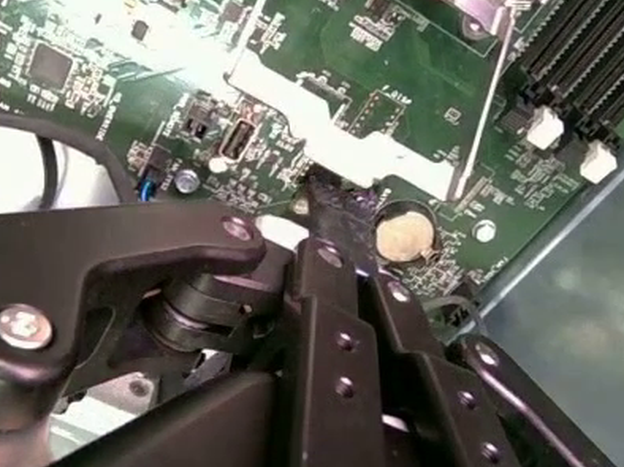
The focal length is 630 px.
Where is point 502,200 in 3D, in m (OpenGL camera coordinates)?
(0.062, 0.011, -0.211)

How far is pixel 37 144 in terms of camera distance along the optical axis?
0.694 ft

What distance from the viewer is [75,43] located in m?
0.181

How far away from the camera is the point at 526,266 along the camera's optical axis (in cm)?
21.8

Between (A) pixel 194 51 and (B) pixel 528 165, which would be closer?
(A) pixel 194 51

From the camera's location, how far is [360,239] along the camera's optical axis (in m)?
0.147

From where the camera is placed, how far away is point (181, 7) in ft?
0.579

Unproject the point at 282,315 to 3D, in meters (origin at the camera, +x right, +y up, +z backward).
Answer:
(-0.005, -0.014, -0.104)

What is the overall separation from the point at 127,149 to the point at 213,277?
0.343 feet

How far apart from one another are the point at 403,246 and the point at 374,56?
6.4 cm

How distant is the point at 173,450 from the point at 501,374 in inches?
2.74

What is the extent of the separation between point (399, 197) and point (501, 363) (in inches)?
3.80

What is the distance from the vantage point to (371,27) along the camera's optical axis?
180mm

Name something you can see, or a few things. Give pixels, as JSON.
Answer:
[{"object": "cpu cover", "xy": [341, 132]}]

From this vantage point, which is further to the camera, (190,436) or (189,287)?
(189,287)

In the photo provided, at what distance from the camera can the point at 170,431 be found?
0.070 m

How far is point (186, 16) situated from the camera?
17.8 centimetres

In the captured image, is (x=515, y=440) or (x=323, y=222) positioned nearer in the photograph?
(x=515, y=440)
